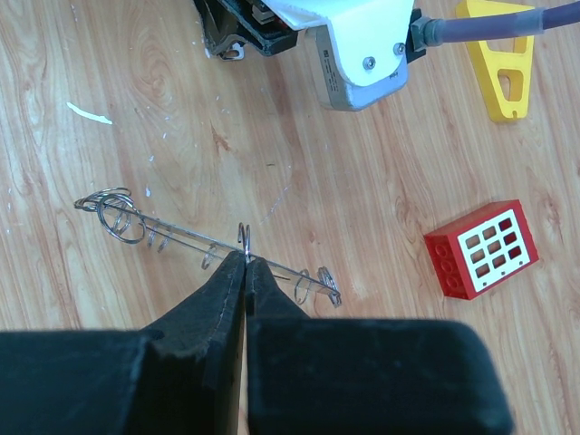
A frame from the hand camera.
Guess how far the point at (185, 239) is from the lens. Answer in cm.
30.0

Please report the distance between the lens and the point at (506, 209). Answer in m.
0.385

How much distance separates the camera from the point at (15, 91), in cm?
26.0

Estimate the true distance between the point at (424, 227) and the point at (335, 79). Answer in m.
0.240

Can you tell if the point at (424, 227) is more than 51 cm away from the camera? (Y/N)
N.

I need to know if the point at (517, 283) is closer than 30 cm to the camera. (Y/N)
N.

